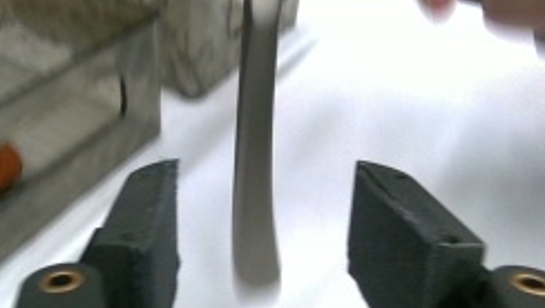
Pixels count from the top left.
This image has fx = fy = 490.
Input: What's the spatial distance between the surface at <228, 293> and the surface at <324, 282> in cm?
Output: It's about 4.5 cm.
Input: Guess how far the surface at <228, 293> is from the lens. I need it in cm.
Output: I'd say 21.2 cm.
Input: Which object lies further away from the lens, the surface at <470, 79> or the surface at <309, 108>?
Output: The surface at <470, 79> is the farther one.
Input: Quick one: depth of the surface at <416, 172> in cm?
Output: It's roughly 29.0 cm from the lens.
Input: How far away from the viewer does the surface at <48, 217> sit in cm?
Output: It's about 22.0 cm away.
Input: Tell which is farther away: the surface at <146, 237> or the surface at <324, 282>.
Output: The surface at <324, 282> is farther.
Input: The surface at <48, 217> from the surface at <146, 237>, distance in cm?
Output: Around 17.0 cm.
